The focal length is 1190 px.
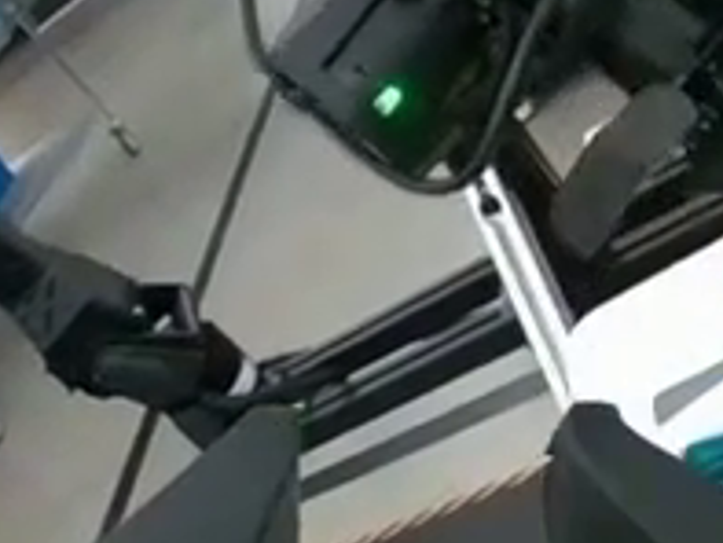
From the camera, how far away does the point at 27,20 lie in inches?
198.79

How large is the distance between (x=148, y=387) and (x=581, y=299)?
0.262 metres

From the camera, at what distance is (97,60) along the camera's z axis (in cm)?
542.3

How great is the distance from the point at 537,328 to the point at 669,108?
21.7 cm

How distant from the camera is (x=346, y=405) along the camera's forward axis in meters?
0.709

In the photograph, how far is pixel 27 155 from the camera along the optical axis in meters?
4.876

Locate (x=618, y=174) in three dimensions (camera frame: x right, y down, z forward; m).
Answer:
(0.078, -0.030, 0.369)

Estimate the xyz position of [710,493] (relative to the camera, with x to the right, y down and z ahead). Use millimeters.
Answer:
(25, 16, 86)

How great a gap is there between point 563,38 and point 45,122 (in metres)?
4.944

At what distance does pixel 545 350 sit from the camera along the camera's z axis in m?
0.570

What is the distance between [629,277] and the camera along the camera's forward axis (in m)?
0.624

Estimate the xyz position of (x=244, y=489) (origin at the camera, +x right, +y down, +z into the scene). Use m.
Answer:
(-0.008, 0.015, 0.084)

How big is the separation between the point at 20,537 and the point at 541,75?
2.834 meters

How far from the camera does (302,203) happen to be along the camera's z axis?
341.3 cm

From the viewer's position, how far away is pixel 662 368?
21.42 inches

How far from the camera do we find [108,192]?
4617mm
